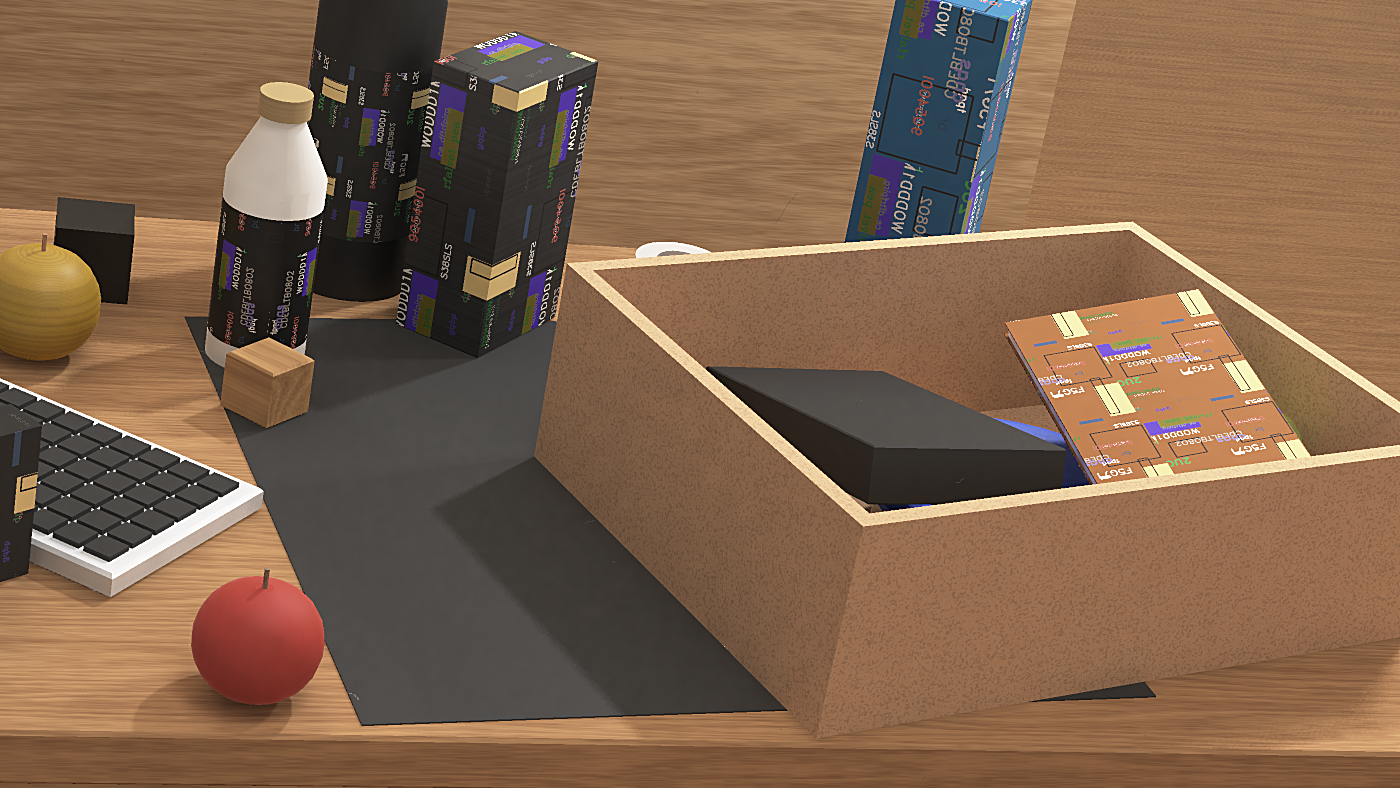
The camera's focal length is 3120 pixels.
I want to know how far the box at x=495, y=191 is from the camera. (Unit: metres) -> approximately 1.82 metres
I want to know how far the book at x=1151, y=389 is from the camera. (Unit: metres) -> approximately 1.74 metres
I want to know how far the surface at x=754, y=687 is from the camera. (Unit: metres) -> approximately 1.57 metres
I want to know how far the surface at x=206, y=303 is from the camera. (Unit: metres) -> approximately 1.87 metres
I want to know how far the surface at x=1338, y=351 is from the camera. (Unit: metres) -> approximately 4.56 metres
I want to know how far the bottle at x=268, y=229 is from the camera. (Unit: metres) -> approximately 1.75 metres
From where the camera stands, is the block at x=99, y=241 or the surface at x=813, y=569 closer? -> the surface at x=813, y=569
